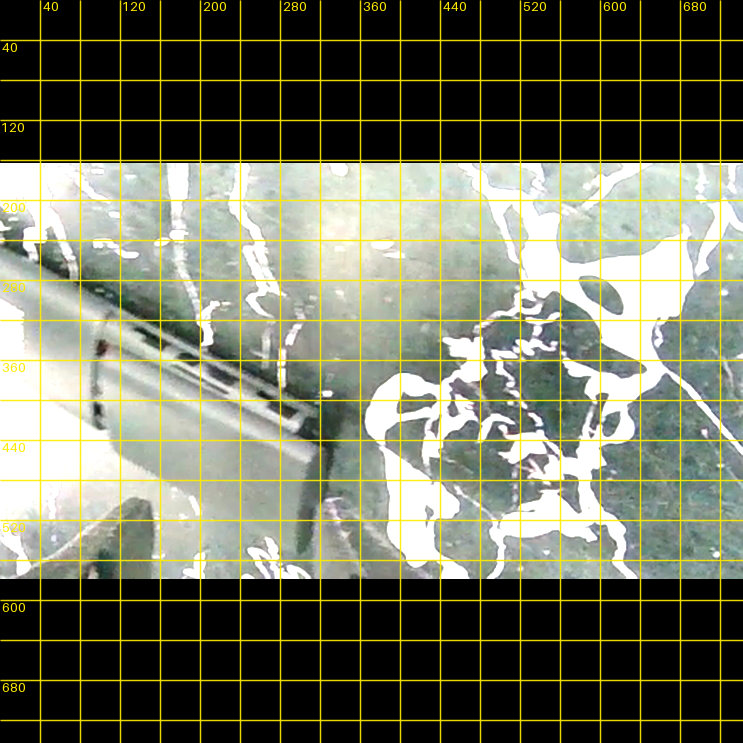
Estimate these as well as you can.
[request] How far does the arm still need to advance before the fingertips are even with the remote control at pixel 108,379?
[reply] 5.1 cm from the fingertips.
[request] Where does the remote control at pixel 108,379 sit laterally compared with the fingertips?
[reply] For the remote control at pixel 108,379: 3.3 cm to the left.
